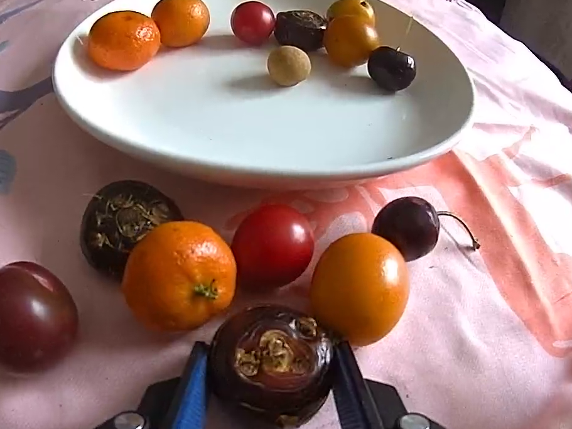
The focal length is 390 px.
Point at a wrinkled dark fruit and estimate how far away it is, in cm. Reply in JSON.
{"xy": [271, 357], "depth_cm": 11.1}
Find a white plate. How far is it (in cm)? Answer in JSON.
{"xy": [201, 110], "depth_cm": 19.7}
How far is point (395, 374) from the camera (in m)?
0.135
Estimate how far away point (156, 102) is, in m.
0.199
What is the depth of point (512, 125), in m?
0.234
